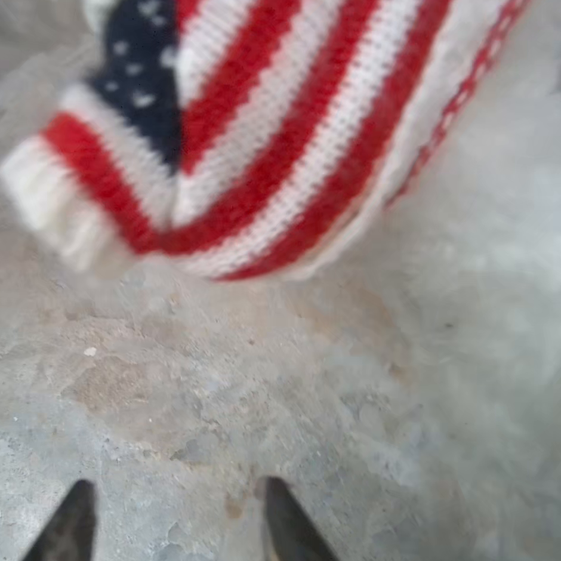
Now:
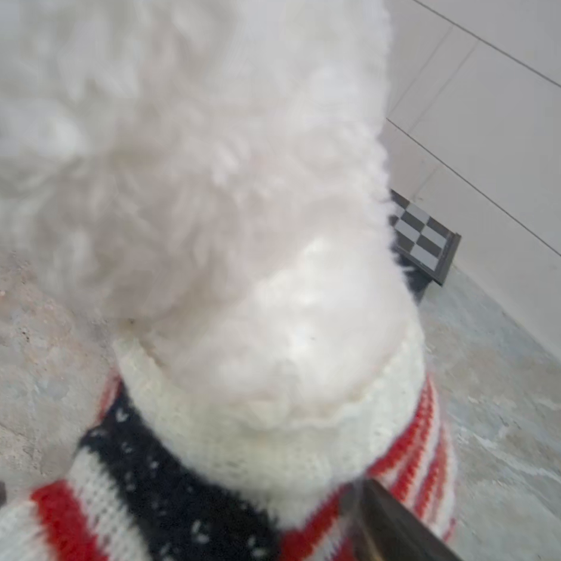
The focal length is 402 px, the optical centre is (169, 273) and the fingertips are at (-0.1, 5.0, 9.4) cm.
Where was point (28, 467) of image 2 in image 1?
[133, 335]
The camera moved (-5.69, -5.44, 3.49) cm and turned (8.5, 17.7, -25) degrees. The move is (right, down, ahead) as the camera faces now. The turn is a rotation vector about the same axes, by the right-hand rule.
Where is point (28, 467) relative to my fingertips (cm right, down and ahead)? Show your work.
Same point in image 1: (133, 335)
Lens distortion: small, but non-square pixels can throw off triangulation
Depth ≈ 23.3 cm
Right of the camera ≈ -8.1 cm
Down from the camera ≈ 10.4 cm
From the fingertips = (right, down, depth) - fingertips = (-8.1, 10.4, 23.3) - (-0.1, 5.0, 9.4) = (-8.0, 5.4, 13.9) cm
Between the fingers? no
